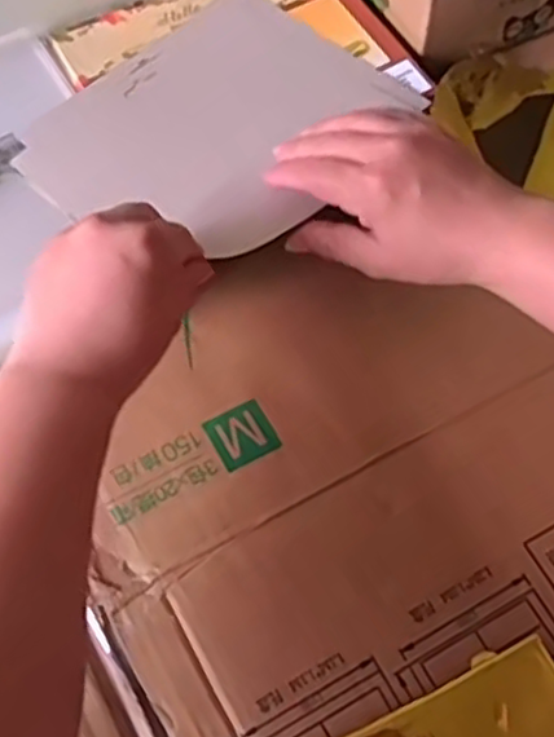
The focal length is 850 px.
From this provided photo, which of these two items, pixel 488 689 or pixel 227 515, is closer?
pixel 488 689

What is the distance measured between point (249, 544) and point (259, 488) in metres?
0.032

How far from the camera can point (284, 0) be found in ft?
1.929

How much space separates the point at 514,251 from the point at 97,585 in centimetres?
26.8

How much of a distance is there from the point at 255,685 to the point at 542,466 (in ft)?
0.637

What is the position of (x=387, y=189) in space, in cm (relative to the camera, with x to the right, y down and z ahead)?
(5.5, -8.8, 42.7)

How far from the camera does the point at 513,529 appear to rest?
0.447m

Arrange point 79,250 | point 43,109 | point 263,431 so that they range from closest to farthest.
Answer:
point 79,250
point 263,431
point 43,109

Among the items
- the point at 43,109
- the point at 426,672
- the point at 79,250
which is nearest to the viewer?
the point at 79,250

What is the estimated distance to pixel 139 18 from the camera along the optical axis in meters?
0.577

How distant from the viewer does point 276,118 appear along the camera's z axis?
53.4 centimetres

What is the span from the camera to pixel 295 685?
408 millimetres

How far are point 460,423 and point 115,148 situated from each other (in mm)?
265

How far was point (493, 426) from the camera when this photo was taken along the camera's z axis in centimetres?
46.8

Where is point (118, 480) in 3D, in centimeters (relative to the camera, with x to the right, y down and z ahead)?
(-8.5, 6.0, 45.3)

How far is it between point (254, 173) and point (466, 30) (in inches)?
7.27

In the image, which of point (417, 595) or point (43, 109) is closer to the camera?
point (417, 595)

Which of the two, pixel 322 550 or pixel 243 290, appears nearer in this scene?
pixel 322 550

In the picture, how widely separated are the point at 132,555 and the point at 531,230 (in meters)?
0.258

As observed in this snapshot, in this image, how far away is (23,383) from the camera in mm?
346

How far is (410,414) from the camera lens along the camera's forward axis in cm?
46.9

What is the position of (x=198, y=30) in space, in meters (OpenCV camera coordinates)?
(-0.052, -0.223, 0.573)

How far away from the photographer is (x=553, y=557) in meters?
0.442
